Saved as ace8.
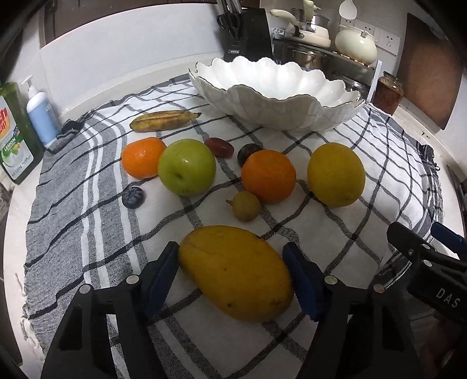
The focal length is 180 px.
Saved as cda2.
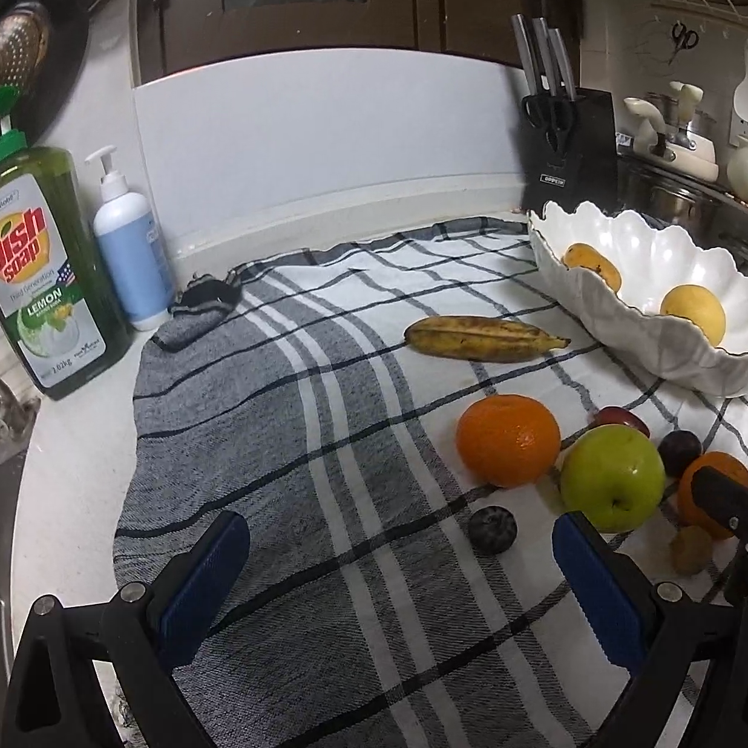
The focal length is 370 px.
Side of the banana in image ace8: left.
